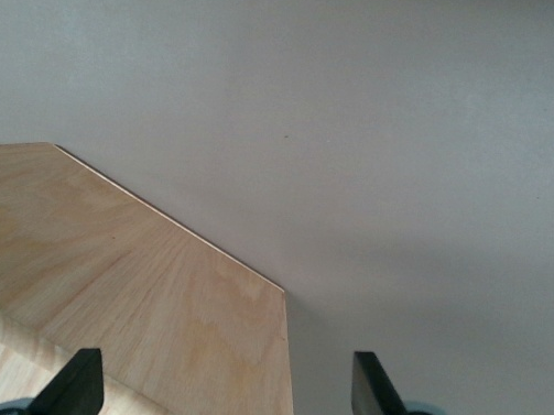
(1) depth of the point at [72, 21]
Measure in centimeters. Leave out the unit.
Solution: 47.0
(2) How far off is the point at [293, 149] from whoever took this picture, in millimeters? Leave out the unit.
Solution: 492
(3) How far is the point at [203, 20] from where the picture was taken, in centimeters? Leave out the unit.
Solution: 46.2
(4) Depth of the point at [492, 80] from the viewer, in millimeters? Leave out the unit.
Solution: 475
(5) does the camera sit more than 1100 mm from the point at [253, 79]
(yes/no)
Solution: no
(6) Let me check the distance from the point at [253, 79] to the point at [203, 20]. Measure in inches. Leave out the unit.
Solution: 3.2
